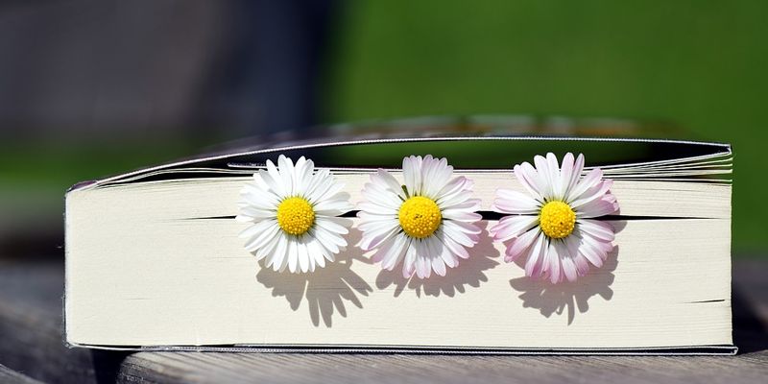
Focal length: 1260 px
estimated depth of the book seen at (353, 301) ... 23.5 centimetres
the daisy flower seen at (556, 218) to the book seen at (353, 301) dist ... 4.1 centimetres
the daisy flower seen at (556, 218) depth (from camera) ... 22.8 centimetres
